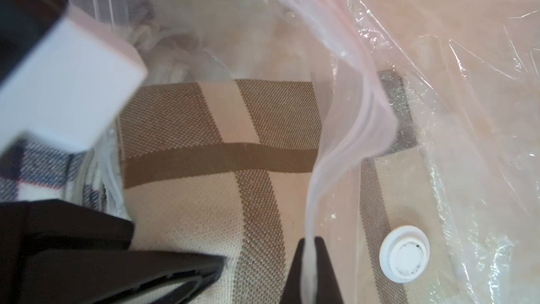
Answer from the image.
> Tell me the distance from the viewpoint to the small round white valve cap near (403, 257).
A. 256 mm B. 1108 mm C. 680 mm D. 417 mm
A. 256 mm
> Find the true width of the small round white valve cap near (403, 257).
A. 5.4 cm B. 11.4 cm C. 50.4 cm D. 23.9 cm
A. 5.4 cm
